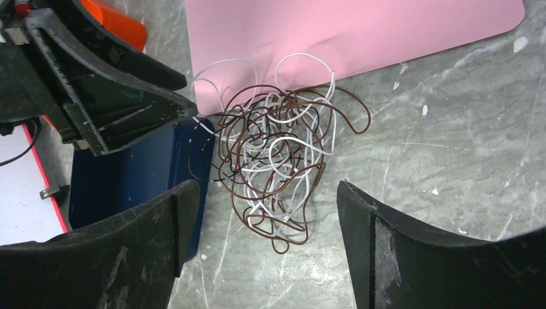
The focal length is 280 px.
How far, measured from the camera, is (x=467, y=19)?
214 millimetres

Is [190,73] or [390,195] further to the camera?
[190,73]

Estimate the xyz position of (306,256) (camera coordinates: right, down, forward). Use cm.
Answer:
(2.9, 10.4, 28.1)

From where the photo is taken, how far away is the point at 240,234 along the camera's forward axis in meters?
0.318

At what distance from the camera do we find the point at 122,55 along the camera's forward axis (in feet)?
0.790

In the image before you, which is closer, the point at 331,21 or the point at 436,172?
the point at 436,172

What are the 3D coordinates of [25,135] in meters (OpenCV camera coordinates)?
(-0.446, -0.031, 0.487)

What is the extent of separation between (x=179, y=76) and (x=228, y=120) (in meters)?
0.071

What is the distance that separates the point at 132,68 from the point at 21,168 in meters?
0.384

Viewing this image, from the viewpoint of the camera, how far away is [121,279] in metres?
0.076

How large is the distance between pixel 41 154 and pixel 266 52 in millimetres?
508

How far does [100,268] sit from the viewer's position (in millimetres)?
67

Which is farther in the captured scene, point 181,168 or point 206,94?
point 206,94

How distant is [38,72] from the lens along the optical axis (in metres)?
0.172

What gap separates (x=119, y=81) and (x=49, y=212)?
0.404 metres

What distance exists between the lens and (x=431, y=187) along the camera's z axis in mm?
229

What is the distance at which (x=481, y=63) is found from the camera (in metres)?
0.212

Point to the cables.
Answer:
(282,138)
